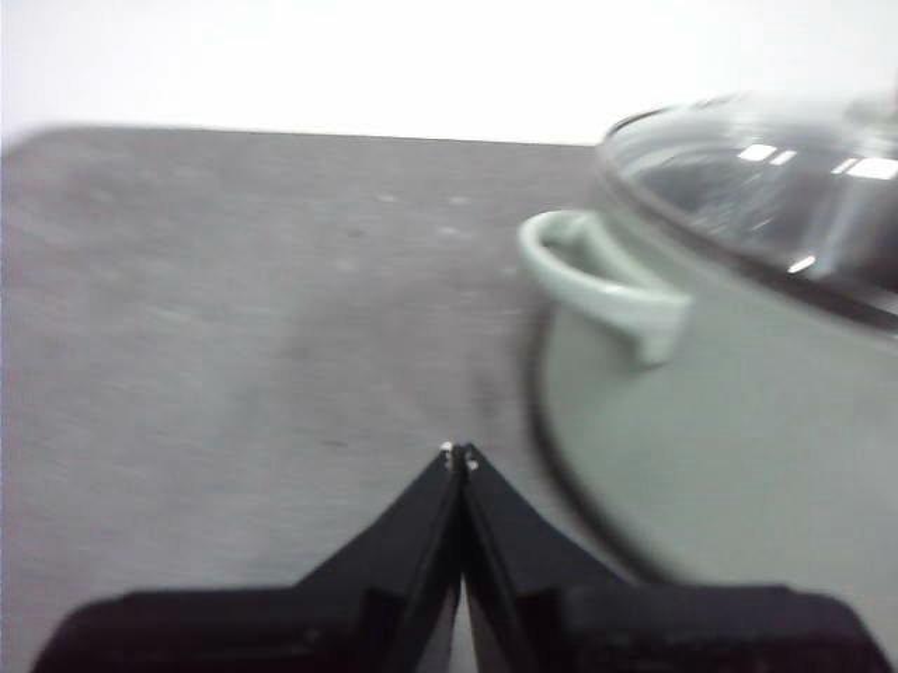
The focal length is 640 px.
### Forward gap along the gripper's axis between gripper tips and the pot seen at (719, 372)?
7.8 cm.

### Could you work out how far sideways the hand has to go to line up with the pot?
Right: 8.0 cm.

